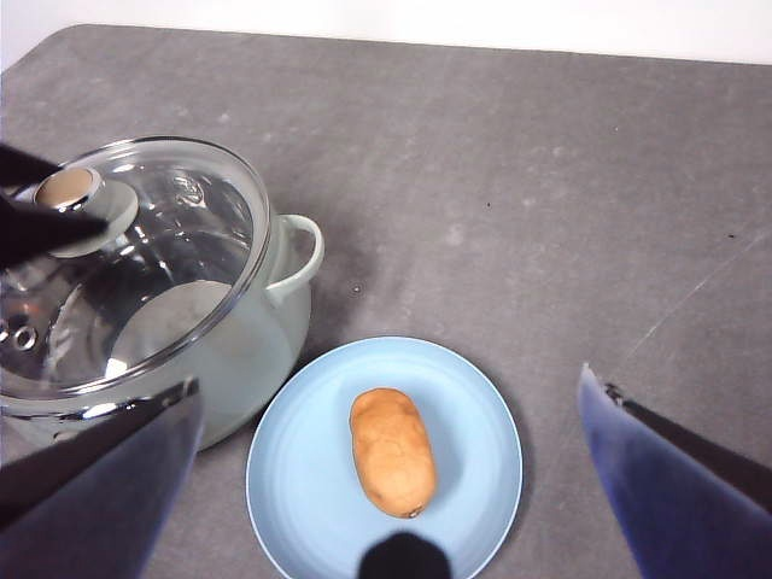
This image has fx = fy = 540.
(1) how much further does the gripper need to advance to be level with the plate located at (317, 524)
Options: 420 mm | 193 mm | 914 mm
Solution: 193 mm
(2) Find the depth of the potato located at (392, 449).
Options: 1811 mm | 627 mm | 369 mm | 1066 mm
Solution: 369 mm
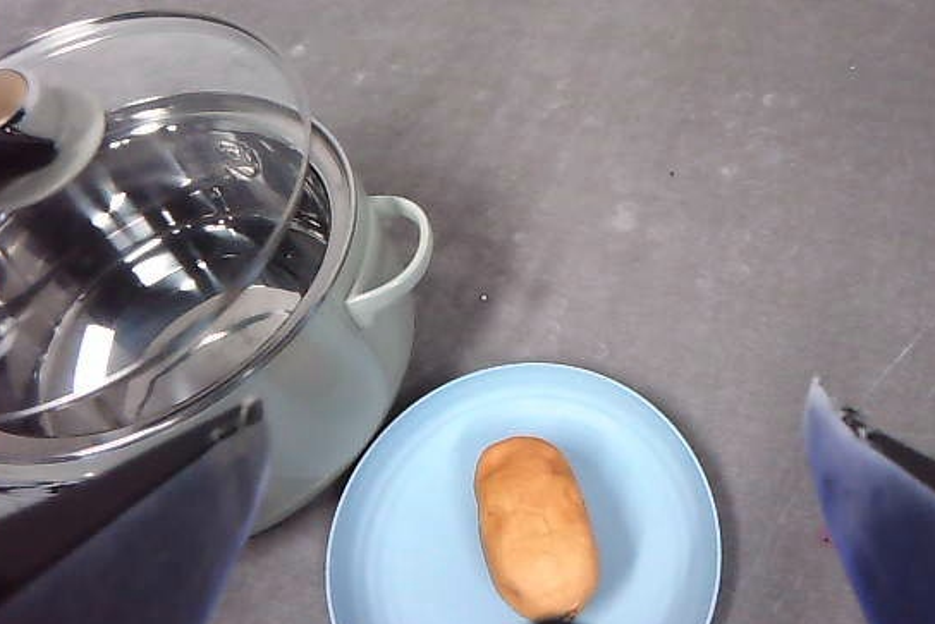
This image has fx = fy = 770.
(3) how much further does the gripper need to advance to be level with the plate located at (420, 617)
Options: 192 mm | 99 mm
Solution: 192 mm
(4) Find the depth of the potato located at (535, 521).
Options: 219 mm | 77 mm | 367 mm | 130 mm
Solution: 367 mm
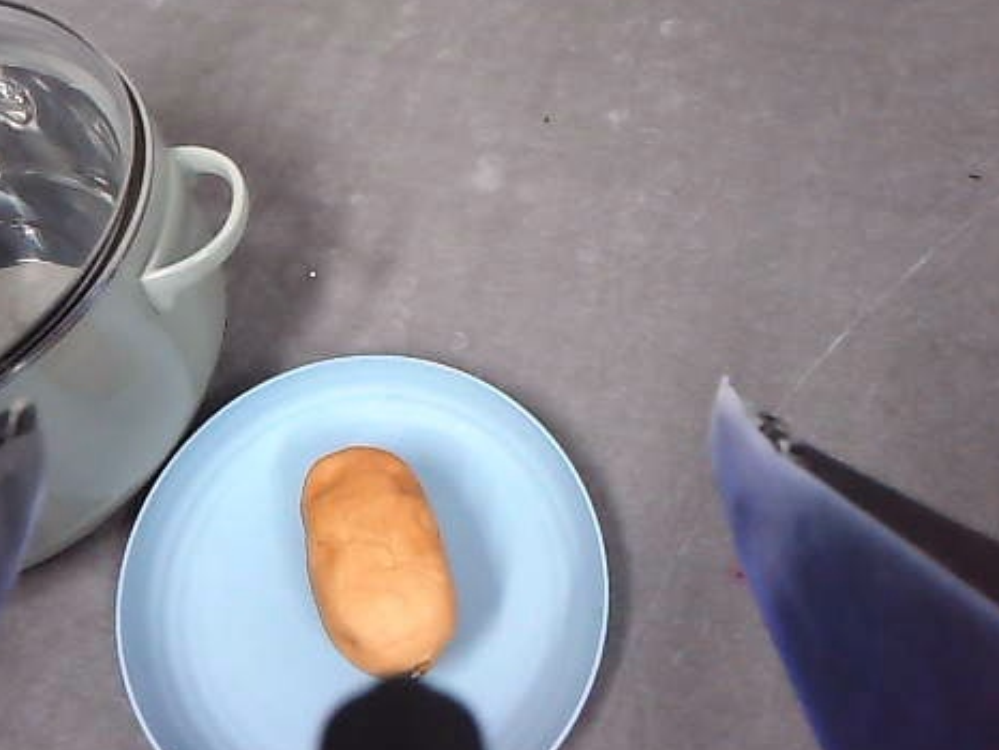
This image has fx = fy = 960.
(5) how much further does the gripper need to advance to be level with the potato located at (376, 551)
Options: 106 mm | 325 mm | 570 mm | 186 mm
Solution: 186 mm
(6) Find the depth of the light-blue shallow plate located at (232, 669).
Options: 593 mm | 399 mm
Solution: 399 mm
